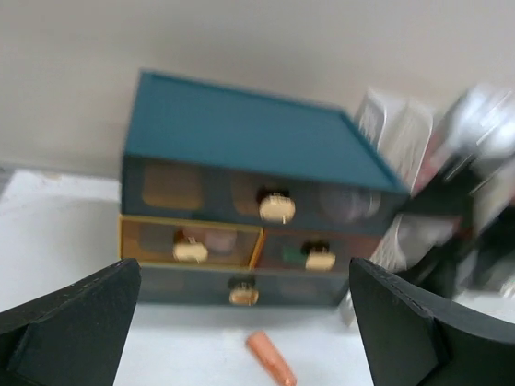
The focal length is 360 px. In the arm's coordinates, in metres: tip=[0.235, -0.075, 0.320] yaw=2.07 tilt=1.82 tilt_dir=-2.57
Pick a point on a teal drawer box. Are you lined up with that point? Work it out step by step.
Teal drawer box: at (219, 154)
Going straight down, the gripper lands: below the image
Gap right in the image ≈ -0.015 m
Gap up in the image ≈ 0.240 m
Image right, in the arm's axes = (cos(yaw), sin(yaw)) = (cos(2.07), sin(2.07)) = (-0.479, 0.878)
Image up, in the arm's axes = (-sin(yaw), cos(yaw)) = (-0.878, -0.479)
Move = gap right × image right + gap up × image up = -0.015 × (-0.479, 0.878) + 0.240 × (-0.878, -0.479) = (-0.204, -0.128) m
Target = tip + move = (0.235, -0.075) + (-0.204, -0.128) = (0.031, -0.203) m
Distance to move = √((-0.204)² + (-0.128)²) = 0.241 m
Lined up (within 0.02 m)? 0.241 ≥ 0.02, so no
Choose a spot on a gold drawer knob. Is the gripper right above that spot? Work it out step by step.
Gold drawer knob: at (276, 207)
Going straight down, the gripper lands: below the image
Gap right in the image ≈ 0.057 m
Gap up in the image ≈ 0.218 m
Image right, in the arm's axes = (cos(yaw), sin(yaw)) = (cos(2.07), sin(2.07)) = (-0.479, 0.878)
Image up, in the arm's axes = (-sin(yaw), cos(yaw)) = (-0.878, -0.479)
Move = gap right × image right + gap up × image up = 0.057 × (-0.479, 0.878) + 0.218 × (-0.878, -0.479) = (-0.219, -0.054) m
Target = tip + move = (0.235, -0.075) + (-0.219, -0.054) = (0.016, -0.129) m
Distance to move = √((-0.219)² + (-0.054)²) = 0.226 m
Lined up (within 0.02 m)? 0.226 ≥ 0.02, so no
